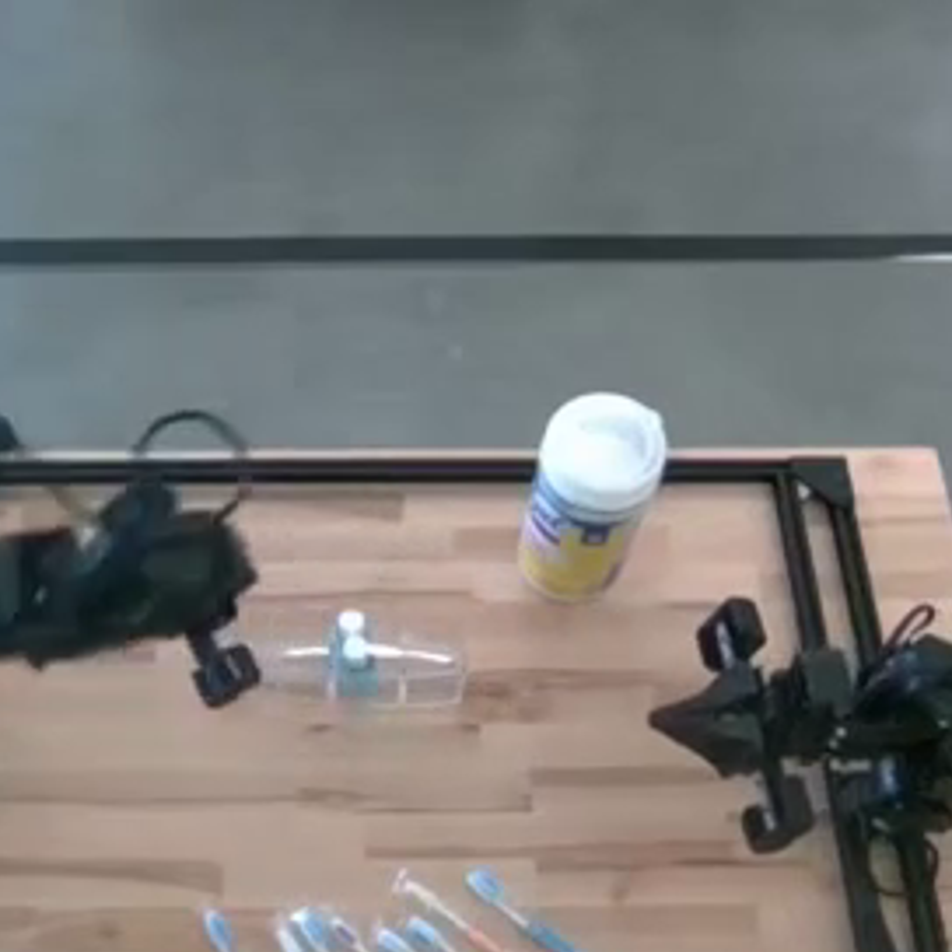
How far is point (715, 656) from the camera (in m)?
0.90
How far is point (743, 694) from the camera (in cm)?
81.8
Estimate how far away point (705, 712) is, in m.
0.83
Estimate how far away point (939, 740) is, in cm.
82.1
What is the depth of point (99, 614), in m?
0.75
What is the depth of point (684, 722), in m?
0.81
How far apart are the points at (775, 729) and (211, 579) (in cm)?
43.4
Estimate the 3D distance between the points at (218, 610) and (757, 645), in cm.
41.3
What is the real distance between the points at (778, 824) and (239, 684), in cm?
40.2
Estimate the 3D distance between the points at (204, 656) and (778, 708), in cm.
43.2
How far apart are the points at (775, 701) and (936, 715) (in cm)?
10.9
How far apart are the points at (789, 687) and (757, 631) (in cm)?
4.8
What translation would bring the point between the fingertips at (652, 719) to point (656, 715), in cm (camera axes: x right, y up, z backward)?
0.2, 0.3, 0.1
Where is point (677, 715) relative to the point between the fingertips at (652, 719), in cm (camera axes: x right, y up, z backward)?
2.0, 0.2, -0.5
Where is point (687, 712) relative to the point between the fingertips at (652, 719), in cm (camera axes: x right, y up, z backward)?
2.7, 0.5, -0.3
